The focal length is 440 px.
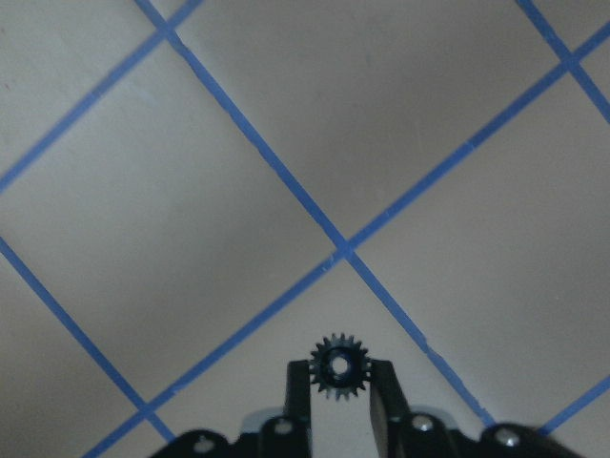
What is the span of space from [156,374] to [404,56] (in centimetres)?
35.7

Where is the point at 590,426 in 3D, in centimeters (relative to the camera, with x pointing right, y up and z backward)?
(25.4, -17.7, -39.4)

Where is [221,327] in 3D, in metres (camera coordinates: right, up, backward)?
(-0.077, -0.089, -0.402)

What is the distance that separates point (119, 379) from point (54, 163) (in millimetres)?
205

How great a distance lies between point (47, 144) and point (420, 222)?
0.34 m

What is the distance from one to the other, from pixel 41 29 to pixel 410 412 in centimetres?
43.1

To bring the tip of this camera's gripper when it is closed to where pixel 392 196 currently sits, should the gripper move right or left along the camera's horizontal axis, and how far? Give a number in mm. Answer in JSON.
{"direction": "right", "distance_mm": 62}

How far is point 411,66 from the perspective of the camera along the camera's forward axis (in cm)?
37.0

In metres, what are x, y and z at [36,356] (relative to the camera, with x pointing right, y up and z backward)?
(-0.254, -0.120, -0.415)

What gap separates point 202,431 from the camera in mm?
108

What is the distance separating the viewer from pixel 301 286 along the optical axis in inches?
15.52

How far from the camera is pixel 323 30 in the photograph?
1.215 feet

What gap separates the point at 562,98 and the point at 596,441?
11.96 inches

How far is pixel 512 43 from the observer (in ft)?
1.19

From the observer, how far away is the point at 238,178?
1.271ft

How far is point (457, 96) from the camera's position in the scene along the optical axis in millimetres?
370

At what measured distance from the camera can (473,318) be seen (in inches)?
15.31

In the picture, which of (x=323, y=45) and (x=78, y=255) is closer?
(x=323, y=45)

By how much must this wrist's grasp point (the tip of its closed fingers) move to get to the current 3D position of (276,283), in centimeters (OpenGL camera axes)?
(-3.9, 0.9, -23.5)

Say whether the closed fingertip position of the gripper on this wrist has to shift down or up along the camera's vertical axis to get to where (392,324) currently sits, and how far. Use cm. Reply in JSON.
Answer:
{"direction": "down", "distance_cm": 2.7}

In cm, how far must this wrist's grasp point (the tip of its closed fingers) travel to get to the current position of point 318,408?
26.7

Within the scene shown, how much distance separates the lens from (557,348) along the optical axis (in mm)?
388

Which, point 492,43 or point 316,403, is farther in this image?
point 316,403

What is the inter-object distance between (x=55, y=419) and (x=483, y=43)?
0.51 m
